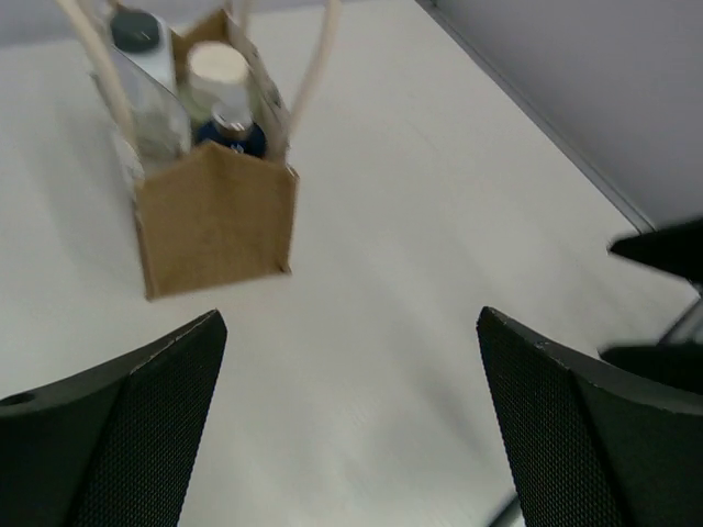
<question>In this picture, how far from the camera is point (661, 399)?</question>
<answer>The depth is 2.8 inches.</answer>
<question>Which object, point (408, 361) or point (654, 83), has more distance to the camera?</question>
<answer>Point (654, 83), by depth.</answer>
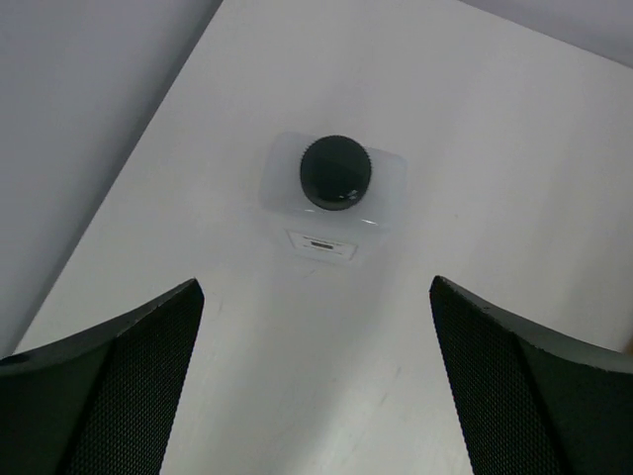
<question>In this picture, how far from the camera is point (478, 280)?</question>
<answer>The depth is 13.8 inches.</answer>
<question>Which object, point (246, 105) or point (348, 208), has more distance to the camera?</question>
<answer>Point (246, 105), by depth.</answer>
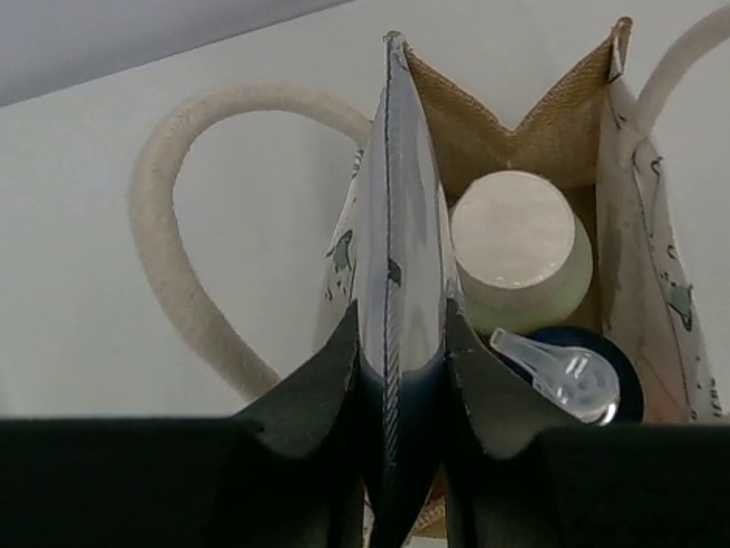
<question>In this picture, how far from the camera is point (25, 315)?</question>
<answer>The depth is 17.3 inches.</answer>
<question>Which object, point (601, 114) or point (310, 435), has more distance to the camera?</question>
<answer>Point (601, 114), by depth.</answer>
